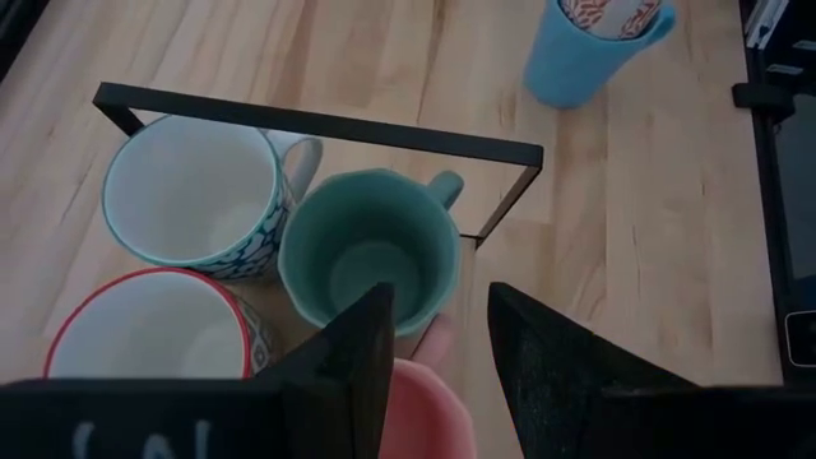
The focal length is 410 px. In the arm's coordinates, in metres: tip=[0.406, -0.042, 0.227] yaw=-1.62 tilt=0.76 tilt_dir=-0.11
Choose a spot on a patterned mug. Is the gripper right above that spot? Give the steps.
Patterned mug: pixel (199, 198)
Spot straight below the gripper: (420, 354)
Error right in the picture ≈ -0.113 m
Error up in the picture ≈ 0.073 m
Picture right, in the arm's axes = (cos(yaw), sin(yaw)) = (cos(-1.62), sin(-1.62)) = (-0.049, -0.999)
Picture up, in the arm's axes = (-sin(yaw), cos(yaw)) = (0.999, -0.049)
Move = error right * picture right + error up * picture up = -0.113 * (-0.049, -0.999) + 0.073 * (0.999, -0.049) = (0.078, 0.109) m
Goal = tip + move = (0.406, -0.042) + (0.078, 0.109) = (0.484, 0.067) m
Length of the move = sqrt(0.078^2 + 0.109^2) = 0.134 m
Lined up (within 0.02 m)? 0.134 >= 0.02, so no
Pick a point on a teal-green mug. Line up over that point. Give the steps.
Teal-green mug: pixel (370, 233)
Spot straight below the gripper: (420, 354)
Error right in the picture ≈ -0.030 m
Error up in the picture ≈ 0.087 m
Picture right, in the arm's axes = (cos(yaw), sin(yaw)) = (cos(-1.62), sin(-1.62)) = (-0.049, -0.999)
Picture up, in the arm's axes = (-sin(yaw), cos(yaw)) = (0.999, -0.049)
Move = error right * picture right + error up * picture up = -0.030 * (-0.049, -0.999) + 0.087 * (0.999, -0.049) = (0.088, 0.026) m
Goal = tip + move = (0.406, -0.042) + (0.088, 0.026) = (0.494, -0.016) m
Length of the move = sqrt(0.088^2 + 0.026^2) = 0.092 m
Lined up before moving (within 0.02 m)? 0.092 >= 0.02, so no
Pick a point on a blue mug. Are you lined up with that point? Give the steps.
Blue mug: pixel (576, 59)
Spot straight below the gripper: (420, 354)
Error right in the picture ≈ 0.137 m
Error up in the picture ≈ 0.248 m
Picture right, in the arm's axes = (cos(yaw), sin(yaw)) = (cos(-1.62), sin(-1.62)) = (-0.049, -0.999)
Picture up, in the arm's axes = (-sin(yaw), cos(yaw)) = (0.999, -0.049)
Move = error right * picture right + error up * picture up = 0.137 * (-0.049, -0.999) + 0.248 * (0.999, -0.049) = (0.241, -0.149) m
Goal = tip + move = (0.406, -0.042) + (0.241, -0.149) = (0.647, -0.191) m
Length of the move = sqrt(0.241^2 + (-0.149)^2) = 0.283 m
Lined up (within 0.02 m)? 0.283 >= 0.02, so no
